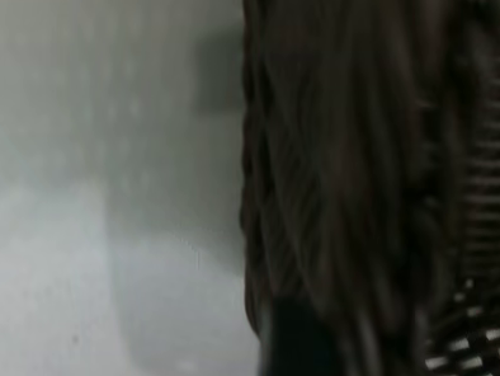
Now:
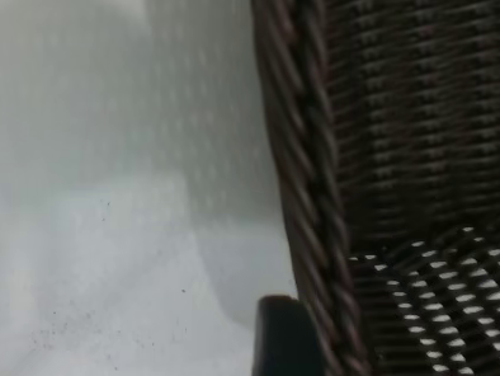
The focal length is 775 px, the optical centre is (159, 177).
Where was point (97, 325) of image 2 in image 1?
out of view
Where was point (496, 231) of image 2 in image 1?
[483, 297]
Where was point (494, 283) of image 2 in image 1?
[480, 374]
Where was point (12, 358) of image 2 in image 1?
out of view
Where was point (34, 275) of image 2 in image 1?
out of view
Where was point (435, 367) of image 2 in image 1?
out of view
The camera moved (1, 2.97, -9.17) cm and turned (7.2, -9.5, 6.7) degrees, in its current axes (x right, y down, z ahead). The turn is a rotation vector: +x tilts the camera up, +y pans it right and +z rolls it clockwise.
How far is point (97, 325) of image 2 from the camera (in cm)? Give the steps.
Same point in image 1: out of view, so can't triangulate
Depth ≈ 30.8 cm
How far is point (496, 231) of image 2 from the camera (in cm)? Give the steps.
Same point in image 1: (483, 297)
Lens distortion: small
Corrected for the turn = (483, 297) rotated by (-7.2, 9.5, -6.7) degrees = (678, 363)
Disparity in x = 678 - 496 = 182 px
Pixels from centre = 678 - 159 = 519 px
Depth = (focal length × move right - pixels from centre × move ahead) / disparity = (775 × 1 - 519 × (-9.17)) / 182 = (775 - (-4759.23)) / 182 = 5534.23 / 182 = 30.4 cm
